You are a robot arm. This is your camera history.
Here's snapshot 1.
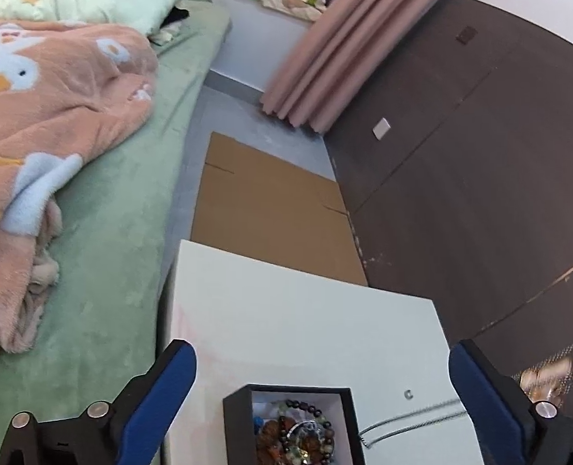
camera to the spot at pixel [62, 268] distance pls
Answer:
0.251 m
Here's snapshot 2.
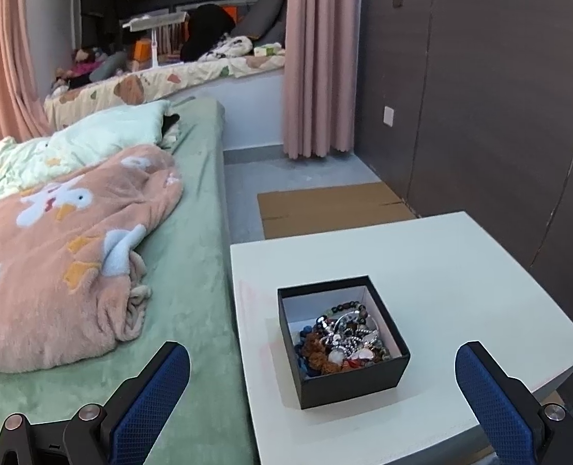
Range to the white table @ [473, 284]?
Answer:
0.396 m
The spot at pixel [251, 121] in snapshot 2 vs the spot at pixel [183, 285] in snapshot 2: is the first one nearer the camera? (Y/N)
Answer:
N
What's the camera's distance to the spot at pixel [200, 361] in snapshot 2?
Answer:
0.328 m
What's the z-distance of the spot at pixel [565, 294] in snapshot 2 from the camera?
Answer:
0.585 m
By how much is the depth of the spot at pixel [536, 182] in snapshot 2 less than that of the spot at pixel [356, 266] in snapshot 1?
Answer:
0.569 m
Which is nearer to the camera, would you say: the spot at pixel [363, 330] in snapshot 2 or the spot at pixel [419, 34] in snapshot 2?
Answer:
the spot at pixel [363, 330] in snapshot 2
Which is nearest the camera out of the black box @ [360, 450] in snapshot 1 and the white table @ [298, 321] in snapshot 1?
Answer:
the black box
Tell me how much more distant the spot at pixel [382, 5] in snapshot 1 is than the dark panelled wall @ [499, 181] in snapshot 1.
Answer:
0.368 m
